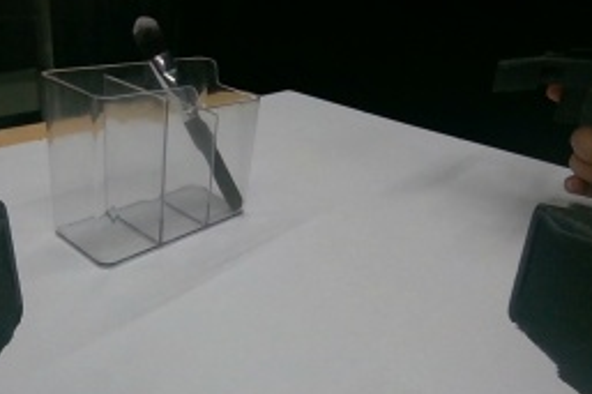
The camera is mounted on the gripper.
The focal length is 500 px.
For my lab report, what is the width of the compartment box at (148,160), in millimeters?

142

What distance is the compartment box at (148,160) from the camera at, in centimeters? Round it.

28

